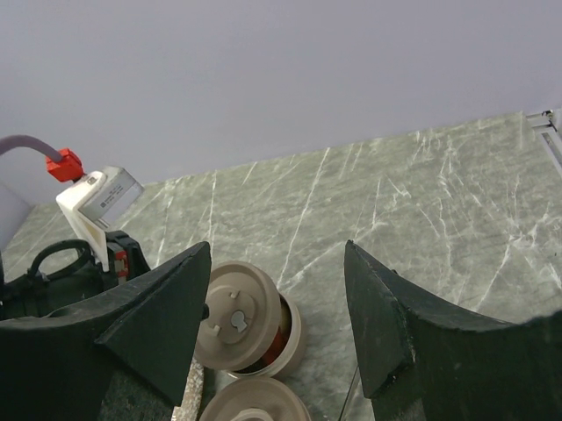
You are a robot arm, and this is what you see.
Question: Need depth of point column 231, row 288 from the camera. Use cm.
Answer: About 38.3 cm.

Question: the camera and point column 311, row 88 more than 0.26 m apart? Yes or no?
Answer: Yes.

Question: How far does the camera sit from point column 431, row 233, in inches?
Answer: About 18.6 in.

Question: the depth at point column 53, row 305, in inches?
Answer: About 9.4 in.

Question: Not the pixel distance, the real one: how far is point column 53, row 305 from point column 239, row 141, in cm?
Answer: About 48.4 cm.

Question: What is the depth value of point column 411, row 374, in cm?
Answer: About 6.8 cm.

